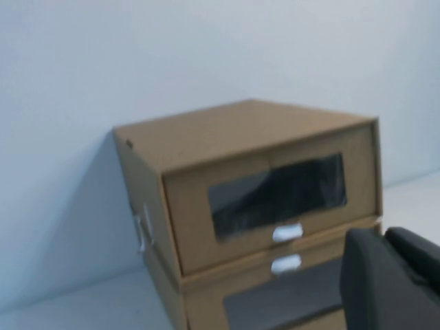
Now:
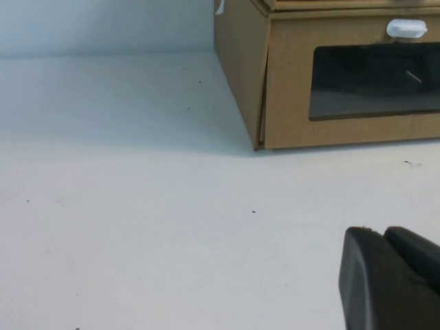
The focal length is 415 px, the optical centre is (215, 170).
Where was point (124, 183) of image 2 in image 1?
out of view
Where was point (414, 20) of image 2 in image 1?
[291, 256]
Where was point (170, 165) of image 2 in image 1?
out of view
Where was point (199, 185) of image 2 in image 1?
out of view
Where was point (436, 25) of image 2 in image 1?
[307, 254]
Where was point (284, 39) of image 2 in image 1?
[196, 300]
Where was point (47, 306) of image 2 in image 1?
out of view
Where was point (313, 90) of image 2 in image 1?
[232, 325]
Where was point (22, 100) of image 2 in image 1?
out of view
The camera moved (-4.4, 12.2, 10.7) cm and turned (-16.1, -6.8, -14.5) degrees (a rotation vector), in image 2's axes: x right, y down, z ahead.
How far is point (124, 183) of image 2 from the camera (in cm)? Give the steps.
In image 1: out of view, so can't triangulate
Depth ~ 37.9 cm
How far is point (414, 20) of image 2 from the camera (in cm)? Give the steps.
In image 1: (291, 256)
Lens distortion: small
With the camera's turn undone = (291, 256) rotated by (16.1, 6.8, 14.5) degrees = (331, 162)
Disparity in y = 162 - 20 = 142 px
Pixels from centre = 162 - 170 = -8 px
Depth = (focal length * move down - pixels from centre * move ahead) / disparity = (415 * 12.2 - (-8) * 10.7) / 142 = (5063 - (-85.6)) / 142 = 5148.6 / 142 = 36.3 cm
